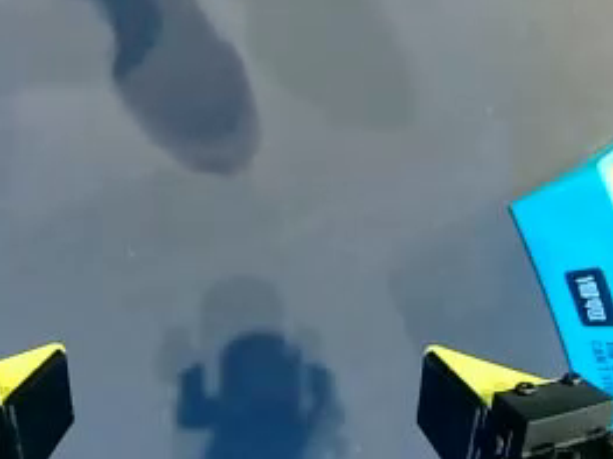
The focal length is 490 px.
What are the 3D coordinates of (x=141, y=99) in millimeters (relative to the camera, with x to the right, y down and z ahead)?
(-152, -120, 423)

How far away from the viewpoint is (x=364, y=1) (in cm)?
46.9

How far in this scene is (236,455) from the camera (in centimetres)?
38.8

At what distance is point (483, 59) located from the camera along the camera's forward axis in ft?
1.562

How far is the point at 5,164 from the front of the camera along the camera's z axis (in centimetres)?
39.7

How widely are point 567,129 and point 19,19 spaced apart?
60.4cm

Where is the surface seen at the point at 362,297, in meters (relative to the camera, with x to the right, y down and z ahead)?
(0.049, 0.059, 0.422)

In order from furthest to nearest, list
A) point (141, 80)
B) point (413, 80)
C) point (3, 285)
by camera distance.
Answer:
point (413, 80) > point (141, 80) > point (3, 285)

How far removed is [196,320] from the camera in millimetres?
402

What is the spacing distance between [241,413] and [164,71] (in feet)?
1.043

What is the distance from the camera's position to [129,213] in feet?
1.335

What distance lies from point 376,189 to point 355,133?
55 mm

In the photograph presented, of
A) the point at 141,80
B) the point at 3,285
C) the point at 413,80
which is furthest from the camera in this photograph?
the point at 413,80

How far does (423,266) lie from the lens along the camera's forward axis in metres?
0.433

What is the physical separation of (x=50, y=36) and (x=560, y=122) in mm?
548

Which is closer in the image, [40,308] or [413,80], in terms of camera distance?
[40,308]

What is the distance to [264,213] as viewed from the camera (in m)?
0.422

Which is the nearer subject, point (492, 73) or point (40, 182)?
point (40, 182)

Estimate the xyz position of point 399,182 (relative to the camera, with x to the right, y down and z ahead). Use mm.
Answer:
(86, -41, 443)

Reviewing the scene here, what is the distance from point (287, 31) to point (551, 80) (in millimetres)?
299

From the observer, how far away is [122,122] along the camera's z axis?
0.418 metres

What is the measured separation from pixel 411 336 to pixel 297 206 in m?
0.154
